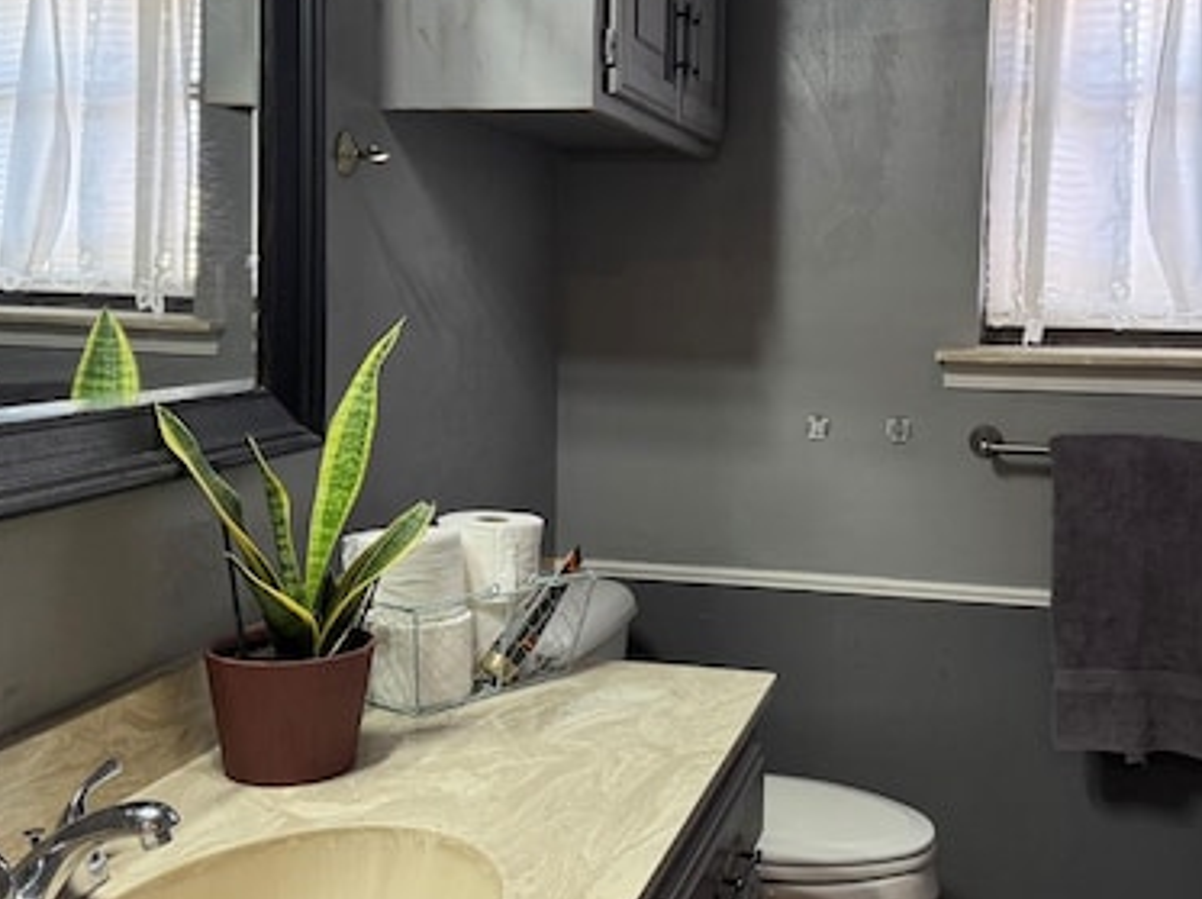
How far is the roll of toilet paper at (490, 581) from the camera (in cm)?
167.4
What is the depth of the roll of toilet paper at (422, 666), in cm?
156.1
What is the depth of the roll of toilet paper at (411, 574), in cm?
157.8
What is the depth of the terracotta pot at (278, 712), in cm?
133.9
